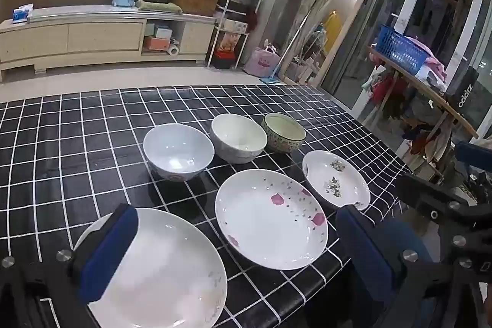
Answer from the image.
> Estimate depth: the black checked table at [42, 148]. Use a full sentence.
Measured from the camera, the black checked table at [42, 148] is 30.6 cm away.
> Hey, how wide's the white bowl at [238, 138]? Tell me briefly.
Width-wise, the white bowl at [238, 138] comes in at 10.6 cm.
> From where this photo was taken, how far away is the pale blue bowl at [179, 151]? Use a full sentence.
Seen from the camera, the pale blue bowl at [179, 151] lies at a depth of 38.9 cm.
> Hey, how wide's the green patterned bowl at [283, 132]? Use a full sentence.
The green patterned bowl at [283, 132] has a width of 9.5 cm.
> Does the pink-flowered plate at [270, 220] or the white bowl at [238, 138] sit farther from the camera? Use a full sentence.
Of the pink-flowered plate at [270, 220] and the white bowl at [238, 138], the one with the larger depth is the white bowl.
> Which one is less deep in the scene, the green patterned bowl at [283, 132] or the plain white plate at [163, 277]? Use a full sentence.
In the depth comparison of the green patterned bowl at [283, 132] and the plain white plate at [163, 277], the closer one is the plain white plate.
